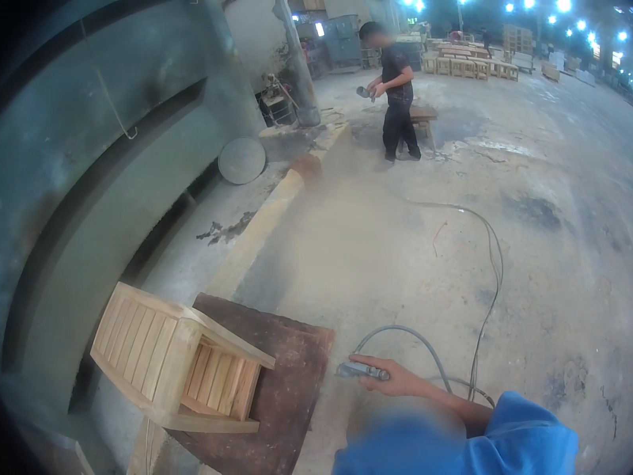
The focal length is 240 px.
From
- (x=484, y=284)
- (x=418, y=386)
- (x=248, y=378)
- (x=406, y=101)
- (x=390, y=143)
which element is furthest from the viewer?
(x=390, y=143)

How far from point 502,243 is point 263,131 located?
277.7 cm

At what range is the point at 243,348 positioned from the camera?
0.649 meters

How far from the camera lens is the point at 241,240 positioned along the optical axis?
57.57 inches

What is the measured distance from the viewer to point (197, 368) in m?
0.741

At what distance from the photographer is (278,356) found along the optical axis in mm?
836

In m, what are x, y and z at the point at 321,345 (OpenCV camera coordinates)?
(0.012, 0.386, 0.814)

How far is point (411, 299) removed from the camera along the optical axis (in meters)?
1.478

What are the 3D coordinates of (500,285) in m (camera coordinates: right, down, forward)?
(1.241, 0.330, 1.286)

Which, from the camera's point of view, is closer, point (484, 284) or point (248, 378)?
point (248, 378)

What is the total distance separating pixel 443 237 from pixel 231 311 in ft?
5.050

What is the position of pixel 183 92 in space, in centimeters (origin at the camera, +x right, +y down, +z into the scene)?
(-138.8, -144.9, 187.1)

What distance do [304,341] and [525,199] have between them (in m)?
2.337

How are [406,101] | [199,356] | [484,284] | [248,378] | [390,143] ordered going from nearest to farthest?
1. [248,378]
2. [199,356]
3. [484,284]
4. [406,101]
5. [390,143]

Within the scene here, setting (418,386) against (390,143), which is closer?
(418,386)

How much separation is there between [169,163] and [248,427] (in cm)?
243.6

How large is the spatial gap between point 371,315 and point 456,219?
1065mm

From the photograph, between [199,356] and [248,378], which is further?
[199,356]

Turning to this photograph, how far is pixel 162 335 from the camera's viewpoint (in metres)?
0.464

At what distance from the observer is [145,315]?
51.8cm

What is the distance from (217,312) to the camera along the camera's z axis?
3.403 feet

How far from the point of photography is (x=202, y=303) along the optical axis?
3.603 ft

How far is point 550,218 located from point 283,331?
2.409 meters
